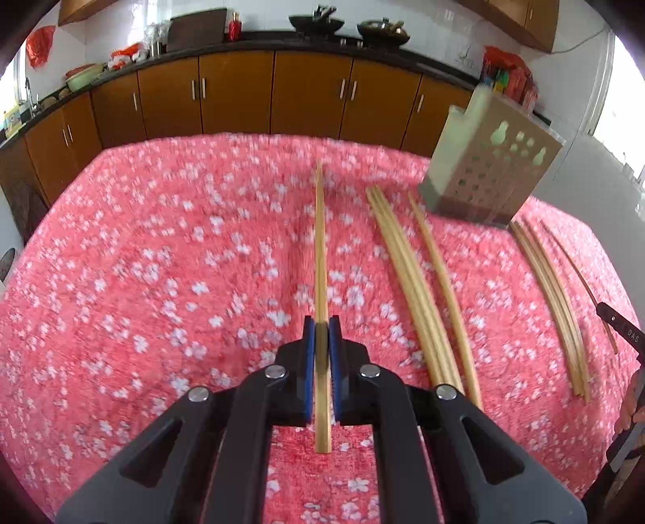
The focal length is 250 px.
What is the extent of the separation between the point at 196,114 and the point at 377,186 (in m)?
1.258

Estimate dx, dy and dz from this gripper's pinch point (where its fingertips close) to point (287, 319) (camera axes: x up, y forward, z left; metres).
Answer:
(0.002, 0.012, 0.020)

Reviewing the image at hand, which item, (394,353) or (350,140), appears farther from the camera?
(350,140)

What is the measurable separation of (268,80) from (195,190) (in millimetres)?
1101

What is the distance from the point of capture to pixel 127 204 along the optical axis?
0.187 meters

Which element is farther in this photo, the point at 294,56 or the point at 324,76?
the point at 324,76

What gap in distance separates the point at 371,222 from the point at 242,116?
3.982 feet

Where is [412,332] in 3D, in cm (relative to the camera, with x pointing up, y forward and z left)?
(-4.5, 14.9, -5.9)

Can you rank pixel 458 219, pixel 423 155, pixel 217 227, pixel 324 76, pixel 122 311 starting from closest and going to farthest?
pixel 122 311
pixel 217 227
pixel 458 219
pixel 324 76
pixel 423 155

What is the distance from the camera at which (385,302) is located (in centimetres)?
16.1

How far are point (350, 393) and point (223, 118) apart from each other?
1.378m

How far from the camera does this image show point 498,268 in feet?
0.657

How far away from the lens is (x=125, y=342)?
11.2 centimetres

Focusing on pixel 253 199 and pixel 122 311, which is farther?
pixel 253 199

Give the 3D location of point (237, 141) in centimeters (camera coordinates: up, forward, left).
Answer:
(15.8, 28.1, 10.9)

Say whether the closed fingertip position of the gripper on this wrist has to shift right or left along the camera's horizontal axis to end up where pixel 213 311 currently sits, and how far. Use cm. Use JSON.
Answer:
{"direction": "left", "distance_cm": 6.6}

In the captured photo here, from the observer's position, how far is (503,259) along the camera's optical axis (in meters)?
0.211

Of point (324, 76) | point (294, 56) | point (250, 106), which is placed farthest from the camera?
point (250, 106)

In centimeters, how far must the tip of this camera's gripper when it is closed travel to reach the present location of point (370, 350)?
3.4

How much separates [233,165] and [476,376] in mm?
294

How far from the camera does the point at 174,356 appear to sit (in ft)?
0.381

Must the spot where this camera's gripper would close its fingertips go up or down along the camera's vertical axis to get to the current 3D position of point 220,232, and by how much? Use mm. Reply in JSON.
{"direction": "up", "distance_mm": 58}

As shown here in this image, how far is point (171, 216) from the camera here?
0.184 meters

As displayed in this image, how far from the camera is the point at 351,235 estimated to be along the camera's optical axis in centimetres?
19.7

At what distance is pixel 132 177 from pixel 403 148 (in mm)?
1426

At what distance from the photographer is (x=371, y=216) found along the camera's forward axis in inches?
8.53

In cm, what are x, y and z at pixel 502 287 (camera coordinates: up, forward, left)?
(-2.3, 18.4, -16.7)
